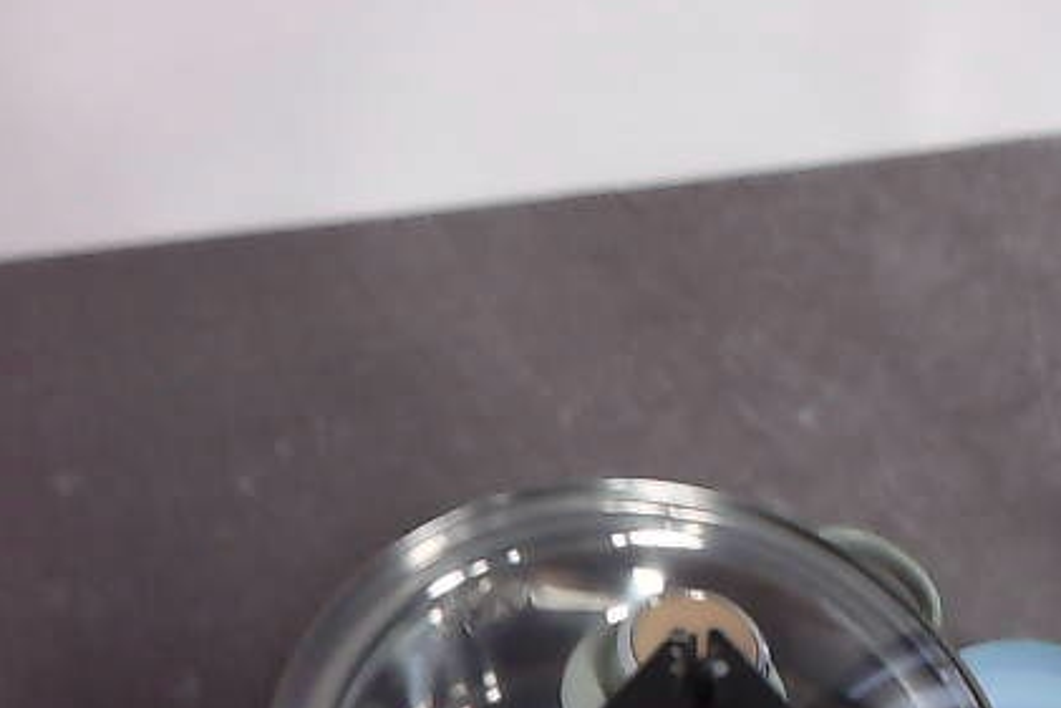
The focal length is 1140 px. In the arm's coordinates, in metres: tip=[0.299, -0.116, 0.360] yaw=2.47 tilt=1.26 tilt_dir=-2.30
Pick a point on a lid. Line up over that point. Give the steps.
Lid: pixel (444, 676)
Going straight down, the gripper lands: below the image
Error right in the image ~ -0.049 m
Error up in the image ~ 0.173 m
Image right, in the arm's axes = (cos(yaw), sin(yaw)) = (cos(2.47), sin(2.47)) = (-0.783, 0.622)
Image up, in the arm's axes = (-sin(yaw), cos(yaw)) = (-0.622, -0.783)
Move = error right * image right + error up * image up = -0.049 * (-0.783, 0.622) + 0.173 * (-0.622, -0.783) = (-0.069, -0.166) m
Target = tip + move = (0.299, -0.116) + (-0.069, -0.166) = (0.230, -0.282) m
Distance to move = sqrt((-0.069)**2 + (-0.166)**2) = 0.180 m
Lined up before the move (within 0.02 m)? 0.180 >= 0.02, so no
